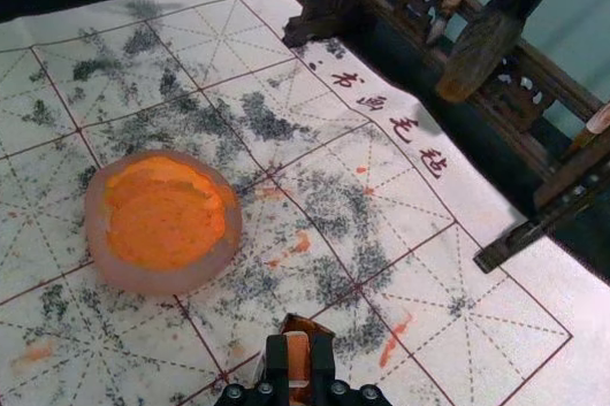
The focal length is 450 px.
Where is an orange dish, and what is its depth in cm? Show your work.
Pixel: (162, 213)
Opposite edges: (86, 223), (241, 223)
Size in pixels = 241 - 86 = 155 px
Real size ~ 9.2 cm
Distance from the camera = focal length * real size / size in pixels = 450 * 9.2 / 155 = 26.7 cm
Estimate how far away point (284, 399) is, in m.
0.135
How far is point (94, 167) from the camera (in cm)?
30.8
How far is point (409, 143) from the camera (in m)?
0.351
